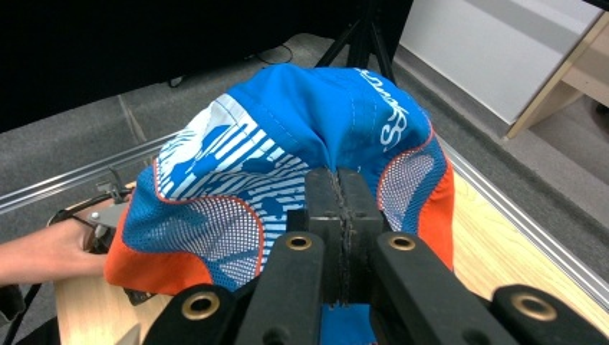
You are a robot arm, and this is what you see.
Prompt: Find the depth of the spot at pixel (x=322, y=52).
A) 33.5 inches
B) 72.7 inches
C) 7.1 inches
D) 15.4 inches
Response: B

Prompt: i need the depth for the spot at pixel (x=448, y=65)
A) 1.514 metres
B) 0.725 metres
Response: A

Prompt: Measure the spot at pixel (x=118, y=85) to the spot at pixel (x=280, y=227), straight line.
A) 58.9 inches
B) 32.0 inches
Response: A

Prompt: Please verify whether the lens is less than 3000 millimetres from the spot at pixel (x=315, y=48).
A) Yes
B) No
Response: A

